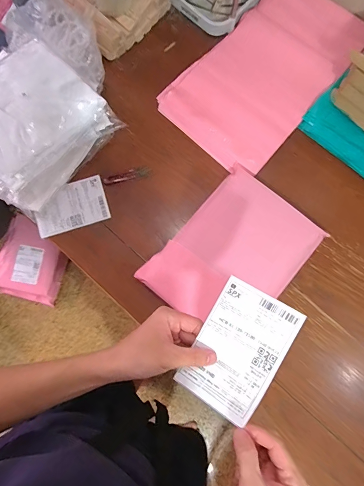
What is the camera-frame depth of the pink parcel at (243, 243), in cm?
65.4
